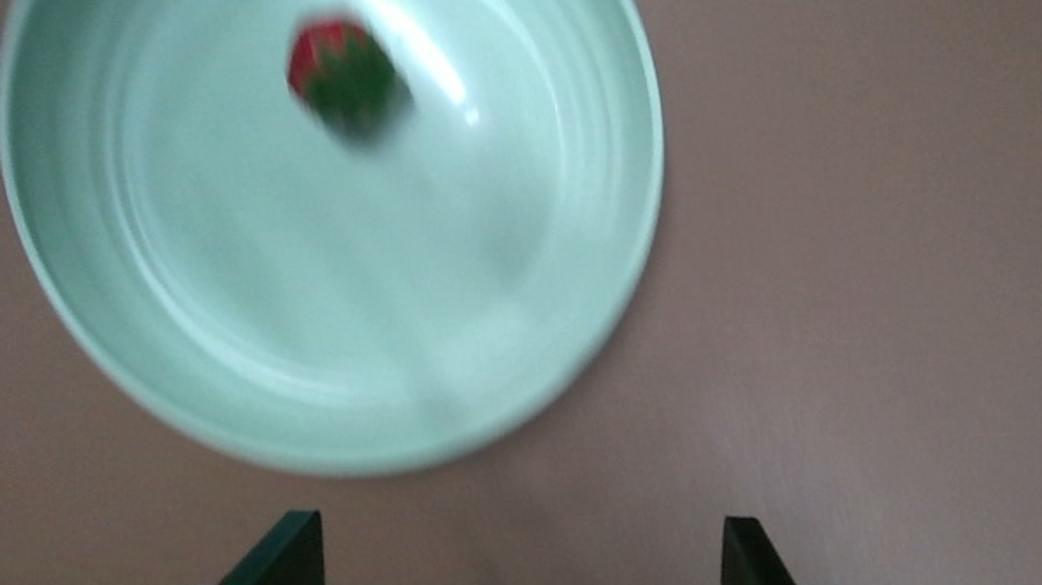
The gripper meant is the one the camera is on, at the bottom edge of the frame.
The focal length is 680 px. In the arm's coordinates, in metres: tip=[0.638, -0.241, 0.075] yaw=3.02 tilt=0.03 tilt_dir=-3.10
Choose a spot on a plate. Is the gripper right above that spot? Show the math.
Plate: pixel (598, 259)
Where the gripper would land: (532, 469)
Offset right in the image ≈ 0.023 m
Offset up in the image ≈ 0.073 m
Image right, in the arm's axes = (cos(yaw), sin(yaw)) = (cos(3.02), sin(3.02)) = (-0.993, 0.121)
Image up, in the arm's axes = (-sin(yaw), cos(yaw)) = (-0.121, -0.993)
Move = offset right × image right + offset up × image up = 0.023 × (-0.993, 0.121) + 0.073 × (-0.121, -0.993) = (-0.032, -0.070) m
Target = tip + move = (0.638, -0.241) + (-0.032, -0.070) = (0.606, -0.311) m
Length of the move = √((-0.032)² + (-0.070)²) = 0.077 m
Lined up (within 0.02 m)? 0.077 ≥ 0.02, so no
